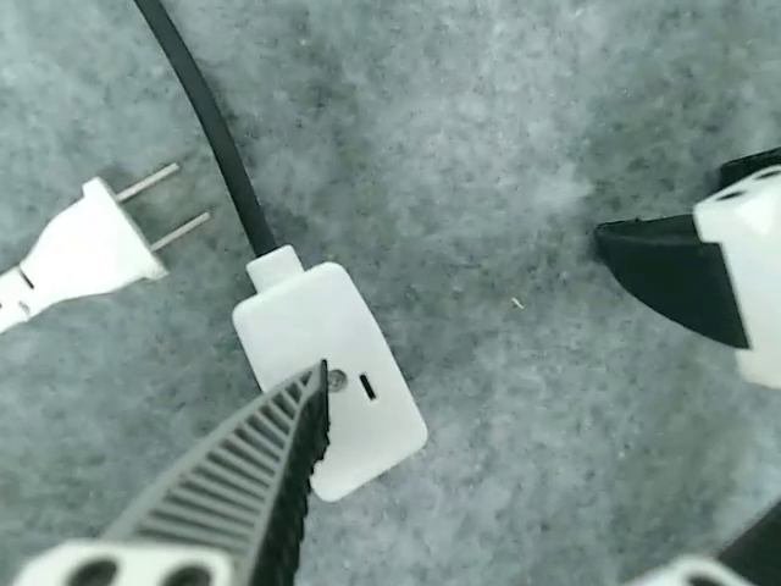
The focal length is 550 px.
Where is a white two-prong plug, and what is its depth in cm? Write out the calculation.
Position in the image: (90, 250)
Edges: (80, 201), (111, 291)
Span in the image = √((111 - 80)² + (291 - 201)²) = 95 px
True span ≈ 2.1 cm
Depth = focal length · true span / span in the image = 550 · 2.1 / 95 = 12.2 cm
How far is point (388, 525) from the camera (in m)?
0.148
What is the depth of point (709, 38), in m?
0.187
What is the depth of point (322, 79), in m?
0.143
